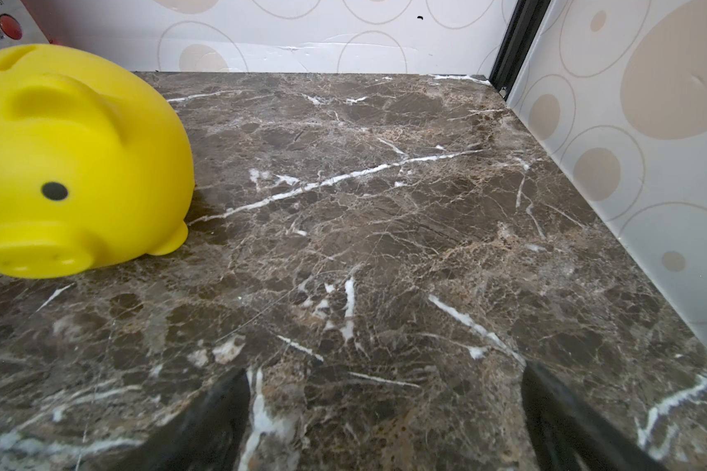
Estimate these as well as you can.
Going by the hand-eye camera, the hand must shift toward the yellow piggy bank up.
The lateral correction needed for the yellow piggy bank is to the left.
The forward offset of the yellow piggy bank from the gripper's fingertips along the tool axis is 5.7 cm.
